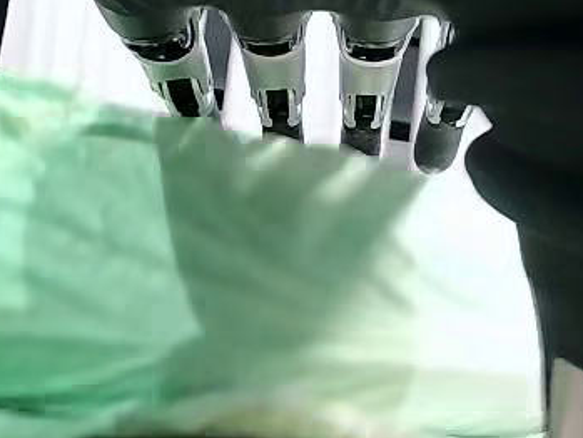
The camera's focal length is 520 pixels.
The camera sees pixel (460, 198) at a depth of thirteen centimetres.
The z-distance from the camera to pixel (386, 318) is twelve centimetres.
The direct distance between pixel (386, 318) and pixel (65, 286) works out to seven centimetres.
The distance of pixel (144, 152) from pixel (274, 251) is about four centimetres.
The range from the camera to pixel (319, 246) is twelve centimetres.
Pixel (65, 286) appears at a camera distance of twelve centimetres.
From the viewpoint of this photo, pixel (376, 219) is thirteen centimetres away.
